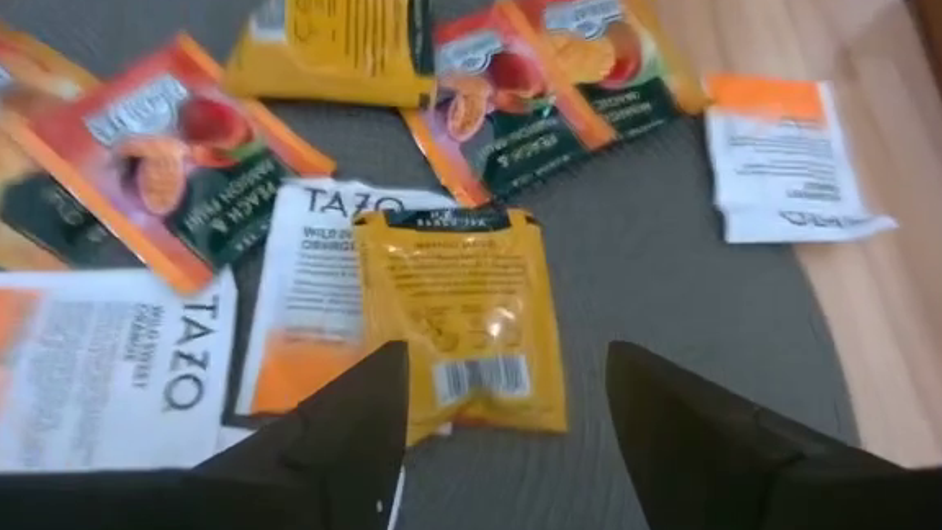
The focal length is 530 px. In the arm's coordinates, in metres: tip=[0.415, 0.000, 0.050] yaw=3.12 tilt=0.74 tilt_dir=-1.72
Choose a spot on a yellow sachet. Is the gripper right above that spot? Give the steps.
Yellow sachet: pixel (463, 318)
Where the gripper would land: (479, 396)
Gap right in the image ≈ -0.005 m
Gap up in the image ≈ 0.023 m
Image right, in the arm's axes = (cos(yaw), sin(yaw)) = (cos(3.12), sin(3.12)) = (-1.000, 0.022)
Image up, in the arm's axes = (-sin(yaw), cos(yaw)) = (-0.022, -1.000)
Move = gap right × image right + gap up × image up = -0.005 × (-1.000, 0.022) + 0.023 × (-0.022, -1.000) = (0.004, -0.023) m
New position = tip + move = (0.415, 0.000) + (0.004, -0.023) = (0.419, -0.023) m
Length of the move = √(0.004² + (-0.023)²) = 0.023 m
Lined up (within 0.02 m)? 0.023 ≥ 0.02, so no
